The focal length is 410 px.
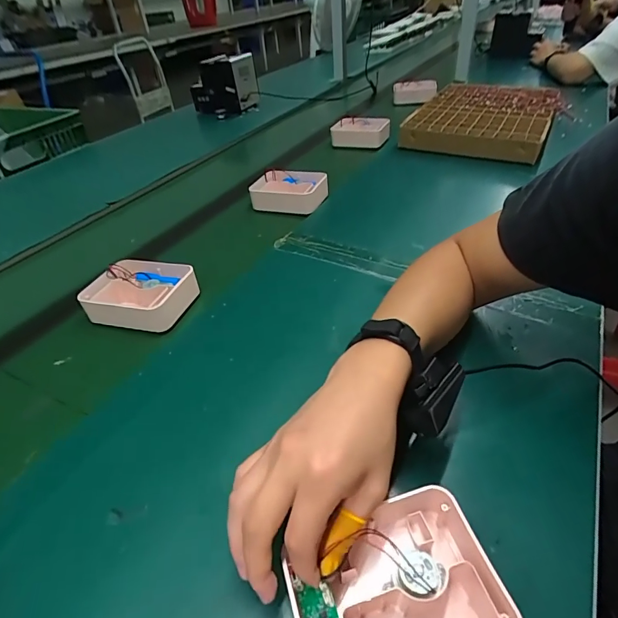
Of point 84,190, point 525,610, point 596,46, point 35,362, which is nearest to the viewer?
point 525,610

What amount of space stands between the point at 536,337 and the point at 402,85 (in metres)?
1.015

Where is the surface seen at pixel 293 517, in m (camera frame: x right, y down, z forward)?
(-0.009, 0.124, 0.242)

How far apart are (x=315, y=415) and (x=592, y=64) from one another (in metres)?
1.375

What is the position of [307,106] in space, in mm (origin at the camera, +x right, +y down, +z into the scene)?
(-4, -638, 1286)

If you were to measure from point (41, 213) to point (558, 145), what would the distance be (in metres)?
1.151

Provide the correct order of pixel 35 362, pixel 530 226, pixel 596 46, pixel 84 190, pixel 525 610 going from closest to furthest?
pixel 525 610, pixel 530 226, pixel 35 362, pixel 596 46, pixel 84 190

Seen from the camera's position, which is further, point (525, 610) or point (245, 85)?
point (245, 85)

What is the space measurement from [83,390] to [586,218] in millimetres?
504

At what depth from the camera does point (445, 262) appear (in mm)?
414

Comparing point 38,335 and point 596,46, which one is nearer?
point 38,335

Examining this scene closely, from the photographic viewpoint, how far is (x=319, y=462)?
0.798 feet

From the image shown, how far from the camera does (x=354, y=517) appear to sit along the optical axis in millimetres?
260

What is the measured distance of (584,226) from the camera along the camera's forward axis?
302 mm

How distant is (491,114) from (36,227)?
99.5cm

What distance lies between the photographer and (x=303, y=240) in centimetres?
63.9

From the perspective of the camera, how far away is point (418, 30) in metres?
2.087

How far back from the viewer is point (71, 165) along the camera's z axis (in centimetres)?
128.8

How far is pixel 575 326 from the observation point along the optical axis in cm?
46.8

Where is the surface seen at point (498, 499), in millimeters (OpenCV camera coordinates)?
(165, 166, 355)

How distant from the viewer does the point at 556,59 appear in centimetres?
124.6

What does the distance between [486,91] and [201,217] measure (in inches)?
32.16
